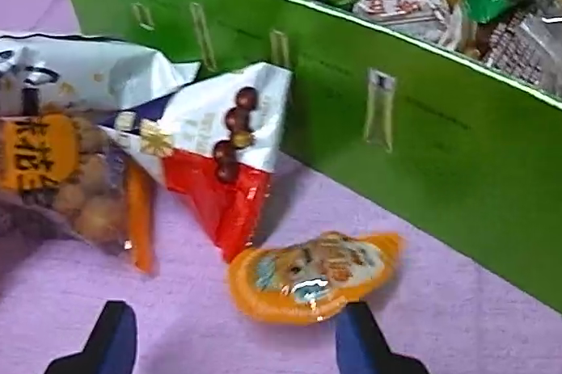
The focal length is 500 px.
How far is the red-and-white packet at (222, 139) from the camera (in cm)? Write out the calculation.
Actual span ~ 5.1 cm
Edges: (169, 189), (291, 77)
Span in pixels = sqrt((291 - 169)**2 + (189 - 77)**2) = 166 px
Distance from the camera = focal length * actual span / span in pixels = 500 * 5.1 / 166 = 15.4 cm
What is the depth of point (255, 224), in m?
0.15
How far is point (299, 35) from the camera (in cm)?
13.7
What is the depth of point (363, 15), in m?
0.14
